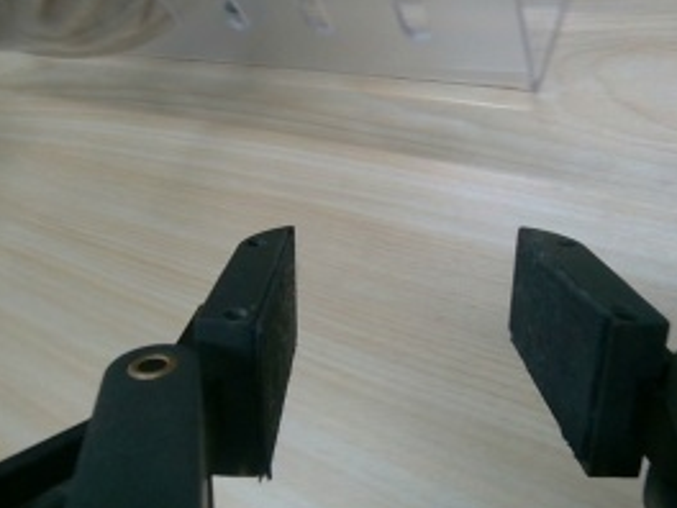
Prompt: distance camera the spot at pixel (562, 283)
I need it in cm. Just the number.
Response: 8.1

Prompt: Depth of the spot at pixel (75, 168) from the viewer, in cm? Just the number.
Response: 28.5

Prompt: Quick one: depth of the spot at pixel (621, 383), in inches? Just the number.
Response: 2.8

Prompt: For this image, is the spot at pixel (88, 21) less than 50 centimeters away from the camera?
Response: Yes

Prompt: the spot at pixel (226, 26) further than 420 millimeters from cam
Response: No

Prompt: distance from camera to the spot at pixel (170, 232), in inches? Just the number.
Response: 9.5

